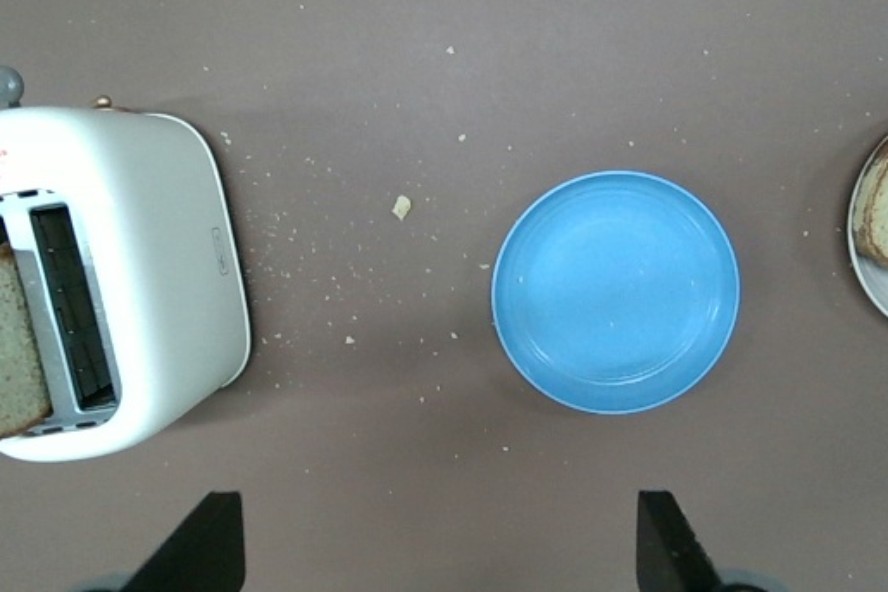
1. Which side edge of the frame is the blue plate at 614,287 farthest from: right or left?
left
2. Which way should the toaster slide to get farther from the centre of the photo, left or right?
left
